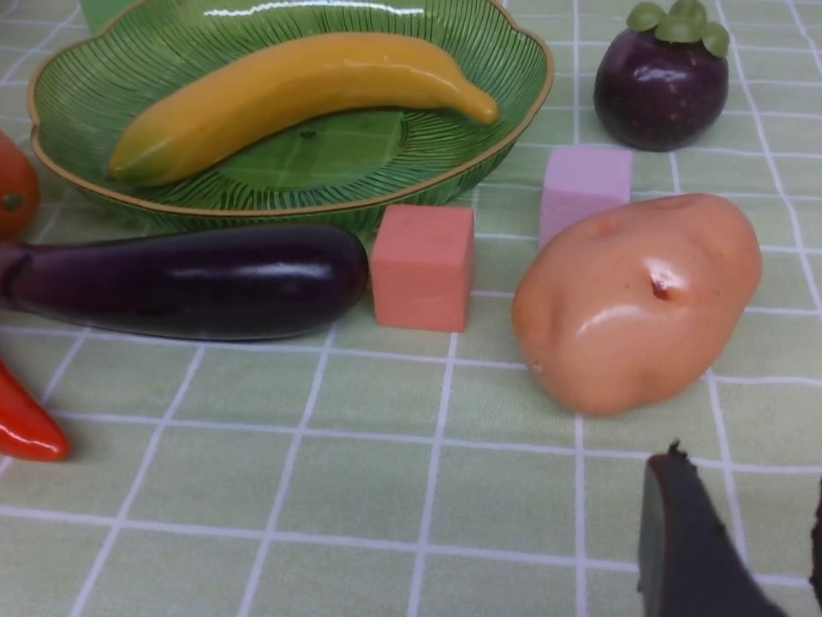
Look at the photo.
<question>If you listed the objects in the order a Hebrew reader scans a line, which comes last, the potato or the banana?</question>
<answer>The banana</answer>
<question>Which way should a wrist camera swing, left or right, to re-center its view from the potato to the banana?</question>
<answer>Left</answer>
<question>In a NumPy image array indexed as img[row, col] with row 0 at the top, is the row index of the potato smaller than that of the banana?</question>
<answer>No</answer>
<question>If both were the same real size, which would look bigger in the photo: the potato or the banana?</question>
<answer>The potato</answer>
